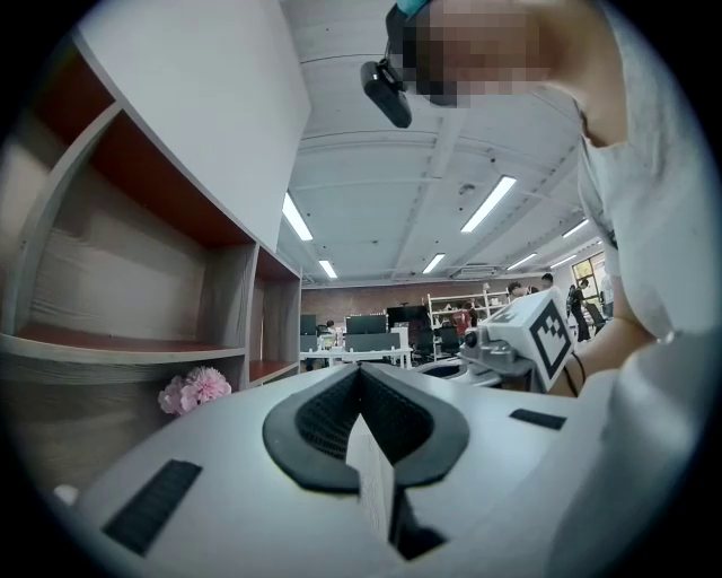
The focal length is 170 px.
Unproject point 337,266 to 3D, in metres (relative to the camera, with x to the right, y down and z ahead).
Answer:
(-0.566, -0.527, 4.410)

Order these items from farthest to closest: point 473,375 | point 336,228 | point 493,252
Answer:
point 493,252
point 336,228
point 473,375

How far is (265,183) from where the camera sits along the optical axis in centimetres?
56.0

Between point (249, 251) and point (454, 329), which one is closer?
point (249, 251)

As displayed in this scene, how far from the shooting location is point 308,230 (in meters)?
2.351

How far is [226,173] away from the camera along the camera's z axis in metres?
0.343

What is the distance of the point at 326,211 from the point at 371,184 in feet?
2.824

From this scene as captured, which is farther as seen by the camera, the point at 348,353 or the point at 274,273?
the point at 348,353

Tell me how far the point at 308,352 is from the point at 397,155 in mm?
2876

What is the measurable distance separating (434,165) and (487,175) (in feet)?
3.050

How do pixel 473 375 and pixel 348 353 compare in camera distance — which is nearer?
pixel 473 375

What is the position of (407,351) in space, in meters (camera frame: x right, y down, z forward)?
(0.705, 0.944, 2.343)

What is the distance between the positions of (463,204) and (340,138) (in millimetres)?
2154

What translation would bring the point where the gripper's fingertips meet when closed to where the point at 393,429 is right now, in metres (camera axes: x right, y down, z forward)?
(0.009, 0.017, -0.041)

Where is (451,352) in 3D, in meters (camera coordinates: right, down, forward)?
(2.426, 1.731, 3.993)

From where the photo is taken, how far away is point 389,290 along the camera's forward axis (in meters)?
4.868

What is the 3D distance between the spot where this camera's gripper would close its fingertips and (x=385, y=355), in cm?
244.7

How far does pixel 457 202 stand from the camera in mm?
2367

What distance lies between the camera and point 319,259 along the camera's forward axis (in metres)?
3.722

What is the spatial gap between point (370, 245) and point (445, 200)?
179.6 centimetres

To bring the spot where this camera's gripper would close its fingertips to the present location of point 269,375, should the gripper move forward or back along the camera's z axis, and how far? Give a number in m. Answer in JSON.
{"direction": "forward", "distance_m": 0.211}

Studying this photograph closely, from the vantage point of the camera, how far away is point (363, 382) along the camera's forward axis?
9.5 centimetres

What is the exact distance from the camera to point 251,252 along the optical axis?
0.986 ft

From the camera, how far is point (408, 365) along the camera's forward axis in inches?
95.05

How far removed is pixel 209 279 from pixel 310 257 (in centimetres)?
389.2

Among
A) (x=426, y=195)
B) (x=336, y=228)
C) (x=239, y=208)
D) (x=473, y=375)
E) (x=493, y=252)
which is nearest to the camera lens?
(x=473, y=375)

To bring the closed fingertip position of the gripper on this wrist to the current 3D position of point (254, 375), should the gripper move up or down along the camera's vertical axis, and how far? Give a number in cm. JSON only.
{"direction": "down", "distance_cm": 13.2}
